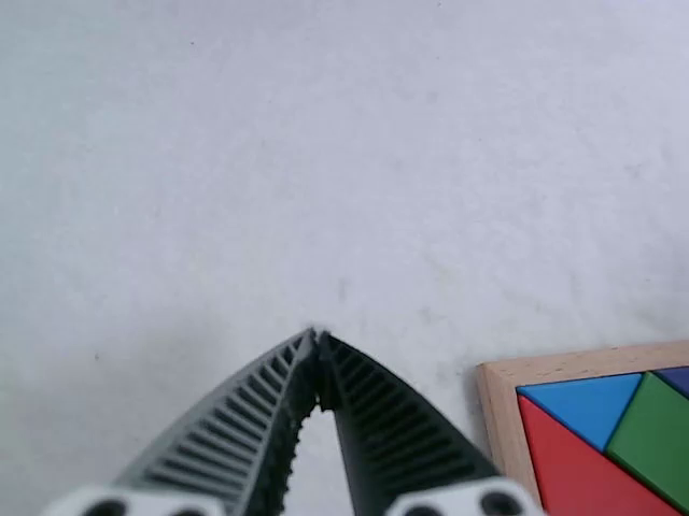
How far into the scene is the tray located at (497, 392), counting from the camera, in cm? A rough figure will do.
The depth is 17cm.

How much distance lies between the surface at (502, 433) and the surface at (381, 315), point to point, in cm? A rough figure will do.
Around 6cm, point to point.

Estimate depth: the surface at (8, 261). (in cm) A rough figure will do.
Estimated at 18cm.

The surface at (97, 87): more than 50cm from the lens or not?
No.

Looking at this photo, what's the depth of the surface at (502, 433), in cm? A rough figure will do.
Somewhere near 16cm.

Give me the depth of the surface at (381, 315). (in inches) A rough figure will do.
Maybe 7in.

